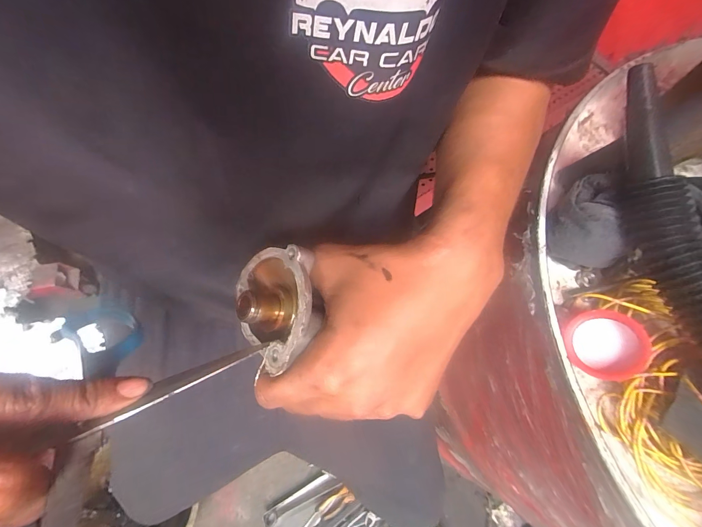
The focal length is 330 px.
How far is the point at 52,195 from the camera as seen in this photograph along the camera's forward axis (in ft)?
0.64

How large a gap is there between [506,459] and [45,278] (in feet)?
3.79

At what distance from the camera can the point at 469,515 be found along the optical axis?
38.56 inches

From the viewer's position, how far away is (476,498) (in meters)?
1.01

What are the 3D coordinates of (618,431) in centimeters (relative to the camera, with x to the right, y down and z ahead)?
(18.2, 11.5, 22.7)

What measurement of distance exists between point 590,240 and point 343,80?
198 mm

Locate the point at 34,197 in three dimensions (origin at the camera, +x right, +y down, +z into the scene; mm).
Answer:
(-182, -38, 191)

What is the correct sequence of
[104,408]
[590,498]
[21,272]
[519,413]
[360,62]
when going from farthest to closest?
[21,272] > [519,413] > [590,498] > [360,62] > [104,408]

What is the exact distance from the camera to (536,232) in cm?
26.9

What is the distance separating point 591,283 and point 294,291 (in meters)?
0.23

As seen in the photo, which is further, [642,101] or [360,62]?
[642,101]

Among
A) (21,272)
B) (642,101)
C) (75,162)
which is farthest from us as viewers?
(21,272)

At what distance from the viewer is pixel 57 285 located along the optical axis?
942 mm

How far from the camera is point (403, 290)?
17.6 centimetres

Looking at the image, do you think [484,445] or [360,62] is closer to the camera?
[360,62]

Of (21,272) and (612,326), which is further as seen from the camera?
(21,272)

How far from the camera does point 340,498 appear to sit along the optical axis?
914mm

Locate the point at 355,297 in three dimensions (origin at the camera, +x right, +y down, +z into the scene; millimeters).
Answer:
(3, 18, 177)

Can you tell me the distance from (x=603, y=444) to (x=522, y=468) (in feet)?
0.54

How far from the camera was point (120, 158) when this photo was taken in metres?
0.20

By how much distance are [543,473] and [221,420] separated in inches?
12.97

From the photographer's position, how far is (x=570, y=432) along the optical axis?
0.804 feet

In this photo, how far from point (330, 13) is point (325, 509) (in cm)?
109.1
